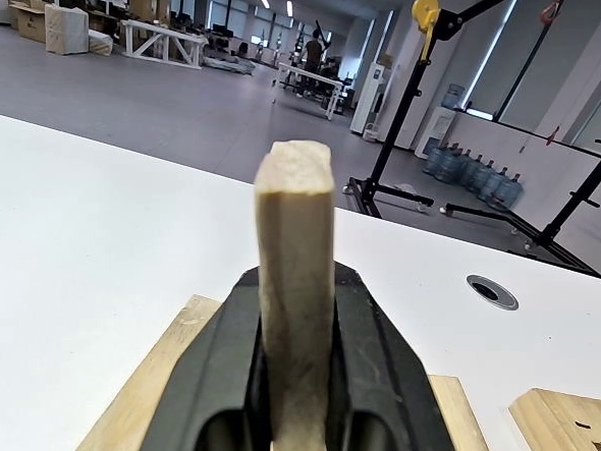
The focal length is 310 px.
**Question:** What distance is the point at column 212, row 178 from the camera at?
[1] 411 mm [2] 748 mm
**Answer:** 1

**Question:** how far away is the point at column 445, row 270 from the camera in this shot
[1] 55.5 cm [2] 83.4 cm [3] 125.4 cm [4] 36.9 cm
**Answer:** 4

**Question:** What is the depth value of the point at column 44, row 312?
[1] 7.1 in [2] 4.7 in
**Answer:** 1

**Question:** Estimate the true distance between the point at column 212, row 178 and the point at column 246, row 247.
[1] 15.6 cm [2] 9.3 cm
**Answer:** 1

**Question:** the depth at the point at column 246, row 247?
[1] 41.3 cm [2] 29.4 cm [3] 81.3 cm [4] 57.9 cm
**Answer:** 2

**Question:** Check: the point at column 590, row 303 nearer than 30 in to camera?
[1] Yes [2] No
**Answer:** 1

